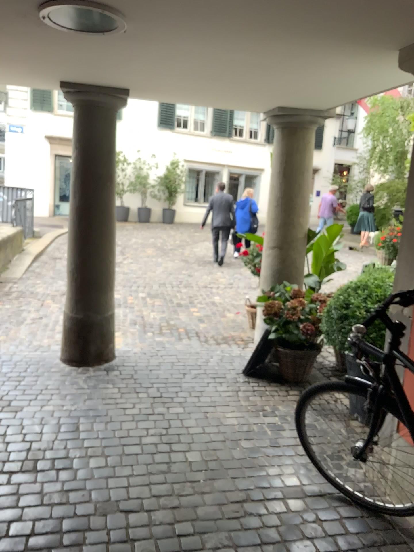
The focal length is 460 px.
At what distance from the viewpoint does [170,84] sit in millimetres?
3262

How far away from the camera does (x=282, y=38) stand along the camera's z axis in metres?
2.13

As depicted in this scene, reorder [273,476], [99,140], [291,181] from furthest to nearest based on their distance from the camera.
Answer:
1. [291,181]
2. [99,140]
3. [273,476]

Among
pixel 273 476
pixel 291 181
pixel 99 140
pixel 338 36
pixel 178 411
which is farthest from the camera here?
pixel 291 181

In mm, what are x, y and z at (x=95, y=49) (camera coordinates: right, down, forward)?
(-607, -1201, 2510)

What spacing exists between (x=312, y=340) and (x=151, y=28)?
2463 mm

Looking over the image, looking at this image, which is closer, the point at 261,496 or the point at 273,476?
the point at 261,496

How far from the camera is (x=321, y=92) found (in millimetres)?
3137

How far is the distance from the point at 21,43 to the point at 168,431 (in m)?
2.34

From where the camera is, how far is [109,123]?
361 centimetres

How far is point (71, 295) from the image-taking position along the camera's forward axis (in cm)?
373

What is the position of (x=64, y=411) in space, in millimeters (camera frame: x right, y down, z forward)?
(-896, 899, 2916)

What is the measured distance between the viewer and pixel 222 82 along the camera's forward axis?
3.05 m

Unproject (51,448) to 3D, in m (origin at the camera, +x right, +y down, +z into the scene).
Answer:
(-0.84, 0.97, 2.50)

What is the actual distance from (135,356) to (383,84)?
9.25ft

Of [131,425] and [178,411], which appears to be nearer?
[131,425]

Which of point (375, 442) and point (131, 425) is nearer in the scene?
point (375, 442)

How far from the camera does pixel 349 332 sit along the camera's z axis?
9.39ft

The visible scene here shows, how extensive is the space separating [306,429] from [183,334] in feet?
6.86

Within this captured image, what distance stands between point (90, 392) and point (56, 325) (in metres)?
1.62

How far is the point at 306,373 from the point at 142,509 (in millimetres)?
2013

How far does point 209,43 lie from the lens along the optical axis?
2260mm

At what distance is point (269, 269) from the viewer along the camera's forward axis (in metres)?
4.06
